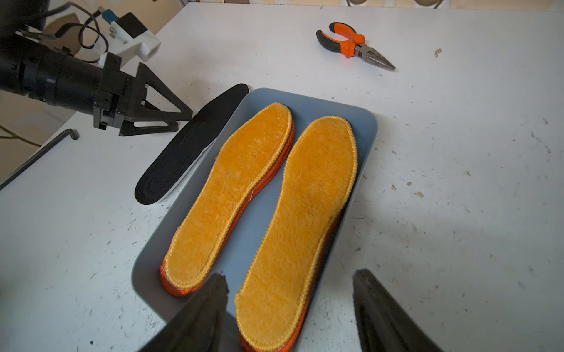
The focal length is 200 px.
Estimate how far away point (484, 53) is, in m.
0.28
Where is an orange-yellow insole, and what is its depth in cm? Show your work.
Location: (320, 171)
Edges: (270, 223), (324, 243)
Size in the image = √((324 − 270)² + (243 − 223)²) = 58 px
Actual size ≈ 5.7 cm
Distance from the camera = focal length × actual size ÷ size in the image = 200 × 5.7 ÷ 58 = 19.7 cm
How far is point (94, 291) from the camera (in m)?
0.25
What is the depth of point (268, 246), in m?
0.20
